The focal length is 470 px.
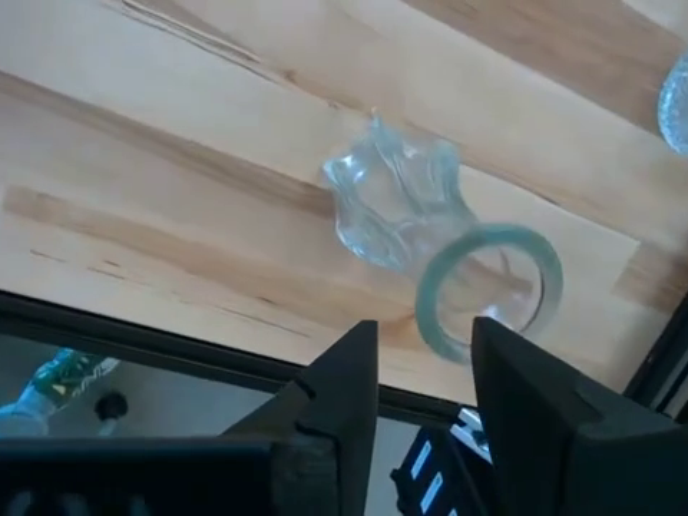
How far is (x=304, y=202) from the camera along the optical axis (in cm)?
22.3

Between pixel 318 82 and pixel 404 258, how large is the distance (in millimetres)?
95

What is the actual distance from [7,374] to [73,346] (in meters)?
1.099

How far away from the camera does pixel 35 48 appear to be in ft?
0.622

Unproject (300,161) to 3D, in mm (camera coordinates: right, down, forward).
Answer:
(-20, -44, 216)

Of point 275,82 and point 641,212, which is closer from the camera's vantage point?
point 275,82

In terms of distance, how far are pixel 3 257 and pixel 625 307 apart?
1.070 ft

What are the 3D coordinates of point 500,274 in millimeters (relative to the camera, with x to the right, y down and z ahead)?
(86, 9, 249)

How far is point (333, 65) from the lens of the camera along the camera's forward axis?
202mm

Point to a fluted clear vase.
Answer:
[403,215]

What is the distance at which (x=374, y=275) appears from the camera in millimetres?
241

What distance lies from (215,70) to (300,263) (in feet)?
0.308

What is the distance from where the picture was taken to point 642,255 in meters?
0.255

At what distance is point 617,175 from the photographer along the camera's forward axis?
23.5 cm

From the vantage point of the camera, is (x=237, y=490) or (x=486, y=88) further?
(x=486, y=88)

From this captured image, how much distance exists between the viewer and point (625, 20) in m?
0.207

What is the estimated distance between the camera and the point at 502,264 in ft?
0.808

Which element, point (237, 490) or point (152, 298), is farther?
point (152, 298)
